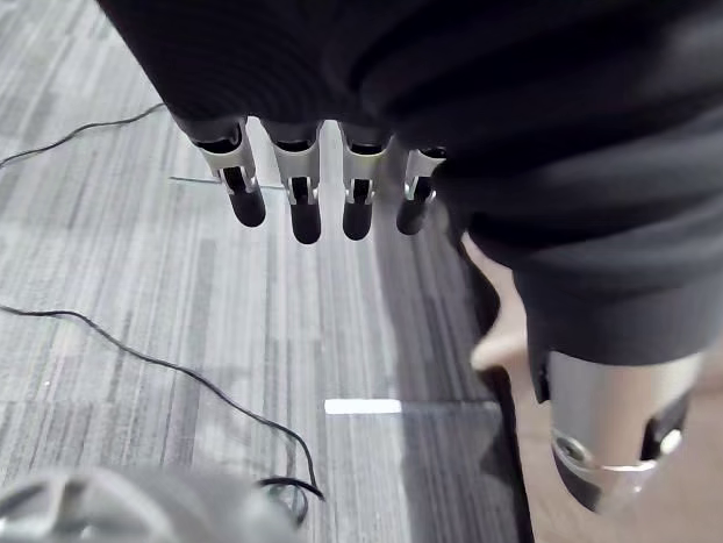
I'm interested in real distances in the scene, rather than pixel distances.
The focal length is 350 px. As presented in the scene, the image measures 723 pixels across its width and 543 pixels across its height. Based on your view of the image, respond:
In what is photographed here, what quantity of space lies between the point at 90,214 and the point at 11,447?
1.258 ft

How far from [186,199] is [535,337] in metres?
0.747

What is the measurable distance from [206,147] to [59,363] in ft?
1.949

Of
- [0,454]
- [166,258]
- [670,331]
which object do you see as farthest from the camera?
[166,258]

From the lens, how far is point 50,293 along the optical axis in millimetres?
571

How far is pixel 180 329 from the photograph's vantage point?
580 millimetres

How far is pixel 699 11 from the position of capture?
0.039 meters

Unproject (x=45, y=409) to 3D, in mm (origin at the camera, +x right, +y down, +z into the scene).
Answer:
(-440, 193, 495)

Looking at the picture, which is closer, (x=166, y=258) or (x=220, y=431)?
(x=220, y=431)

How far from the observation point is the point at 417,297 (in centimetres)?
67.5

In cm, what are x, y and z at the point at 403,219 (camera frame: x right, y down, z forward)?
(2.1, -2.5, 17.0)

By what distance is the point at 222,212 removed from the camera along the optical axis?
700mm

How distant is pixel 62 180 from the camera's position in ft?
2.216

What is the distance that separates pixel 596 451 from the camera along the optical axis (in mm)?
74

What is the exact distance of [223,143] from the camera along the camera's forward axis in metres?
0.114

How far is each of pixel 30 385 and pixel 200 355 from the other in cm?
22.3

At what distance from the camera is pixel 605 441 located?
0.237ft

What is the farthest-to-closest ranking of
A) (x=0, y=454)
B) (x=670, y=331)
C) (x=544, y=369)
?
(x=0, y=454) → (x=544, y=369) → (x=670, y=331)

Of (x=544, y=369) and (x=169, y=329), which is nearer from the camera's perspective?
(x=544, y=369)

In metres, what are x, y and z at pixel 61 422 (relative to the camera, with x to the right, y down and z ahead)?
(-0.415, 0.209, 0.490)

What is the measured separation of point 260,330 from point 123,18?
1.879 feet

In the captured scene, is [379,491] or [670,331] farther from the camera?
[379,491]

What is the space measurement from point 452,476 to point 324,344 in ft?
0.947
